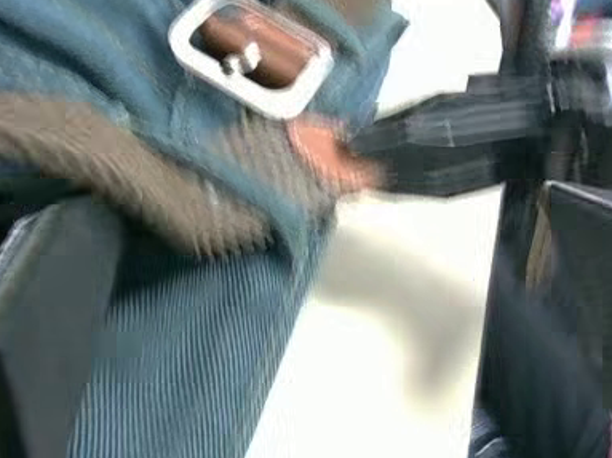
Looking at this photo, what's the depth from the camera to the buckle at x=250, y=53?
0.172 meters.
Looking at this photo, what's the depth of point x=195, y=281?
0.117 meters.
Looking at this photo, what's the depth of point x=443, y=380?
0.226 meters.
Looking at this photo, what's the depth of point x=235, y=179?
0.124 meters.
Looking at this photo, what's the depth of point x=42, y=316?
0.068 meters.
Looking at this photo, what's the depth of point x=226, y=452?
0.110 meters.
